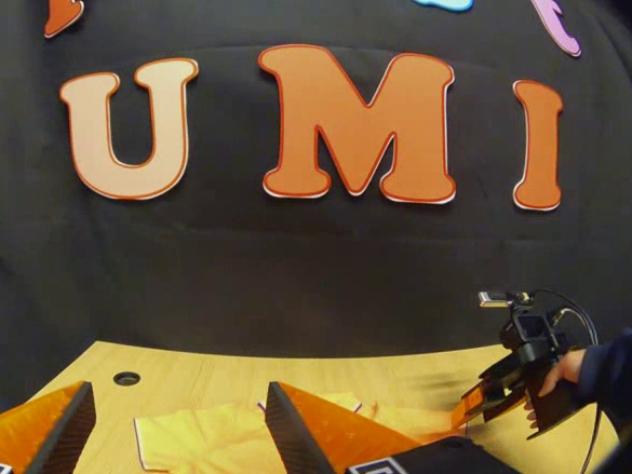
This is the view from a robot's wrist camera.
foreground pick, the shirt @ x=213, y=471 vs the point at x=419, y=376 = The shirt @ x=213, y=471.
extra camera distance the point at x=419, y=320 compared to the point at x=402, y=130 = 117 millimetres.
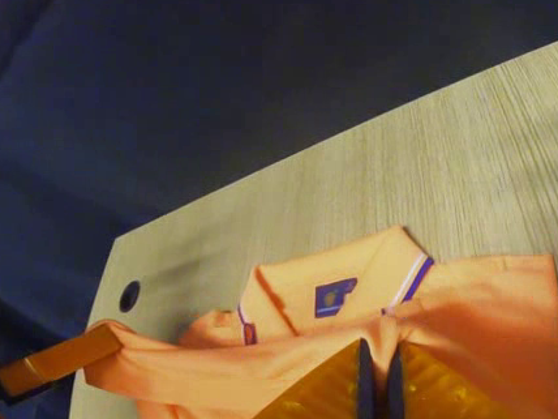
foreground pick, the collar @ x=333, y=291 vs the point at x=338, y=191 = The collar @ x=333, y=291.
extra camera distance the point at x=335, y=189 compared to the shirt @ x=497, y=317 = 179 millimetres.
